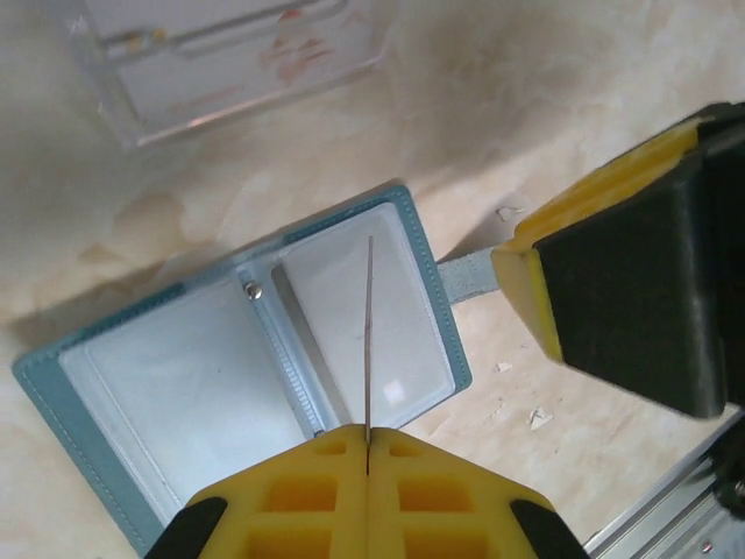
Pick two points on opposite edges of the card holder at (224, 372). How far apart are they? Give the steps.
Physical size ≈ 15.5 cm
Edge pixels: (74, 459), (440, 283)
Size in the image = sqrt((440 - 74)^2 + (459 - 283)^2) = 406 px
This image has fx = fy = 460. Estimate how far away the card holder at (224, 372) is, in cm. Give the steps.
Distance = focal length * physical size / size in the image = 460 * 15.5 / 406 = 17.6 cm
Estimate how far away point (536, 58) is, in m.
0.215
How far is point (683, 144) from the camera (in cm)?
12.2
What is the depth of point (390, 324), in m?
0.198
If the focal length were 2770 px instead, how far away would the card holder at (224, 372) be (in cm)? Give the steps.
Distance = focal length * physical size / size in the image = 2770 * 15.5 / 406 = 105.8 cm
